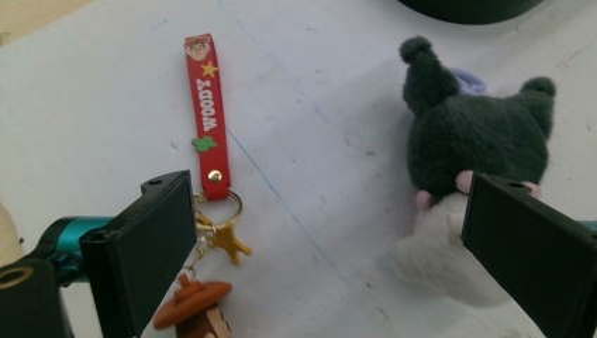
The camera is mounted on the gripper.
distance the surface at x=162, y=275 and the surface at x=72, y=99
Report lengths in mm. It comes to 180 mm.
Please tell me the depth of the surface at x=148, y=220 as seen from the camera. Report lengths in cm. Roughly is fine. Looks like 7 cm.
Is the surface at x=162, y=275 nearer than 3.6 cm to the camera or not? No
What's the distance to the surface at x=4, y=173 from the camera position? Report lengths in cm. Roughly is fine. The camera is 18 cm from the surface at x=4, y=173.
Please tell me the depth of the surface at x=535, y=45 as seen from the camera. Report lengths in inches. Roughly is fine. 8 in from the camera.
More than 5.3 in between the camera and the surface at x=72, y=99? Yes
